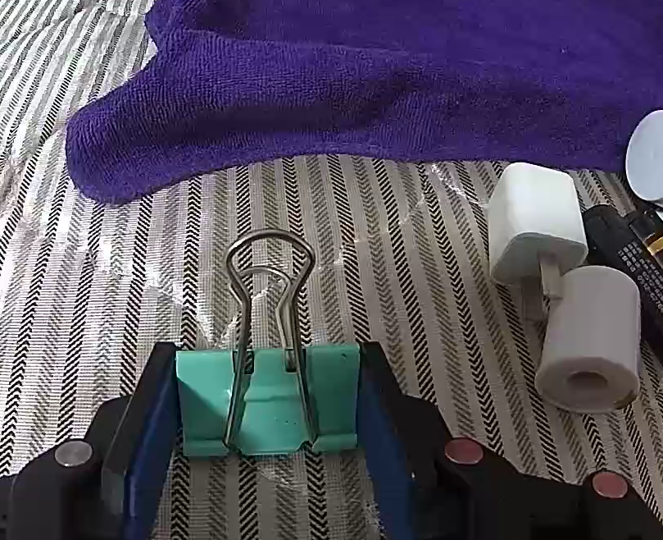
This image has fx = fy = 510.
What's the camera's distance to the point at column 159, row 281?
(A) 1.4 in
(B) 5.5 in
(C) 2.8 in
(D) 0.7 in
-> B
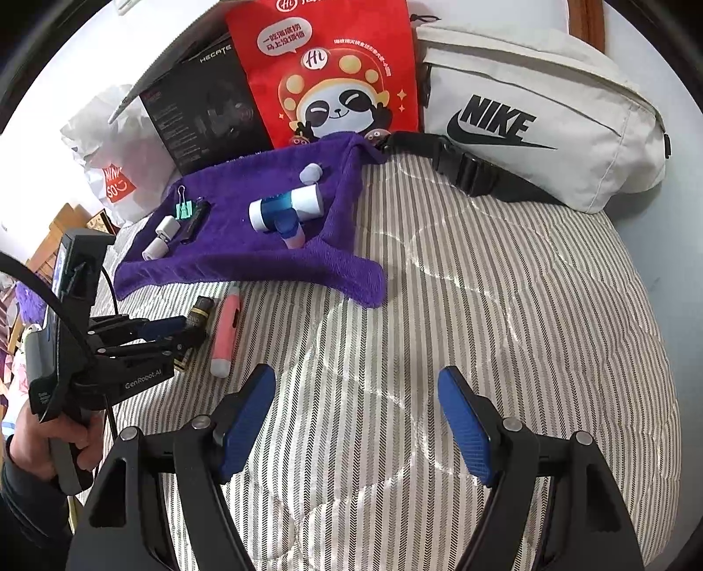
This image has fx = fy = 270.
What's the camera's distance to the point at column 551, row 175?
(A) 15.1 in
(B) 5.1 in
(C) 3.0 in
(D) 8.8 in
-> D
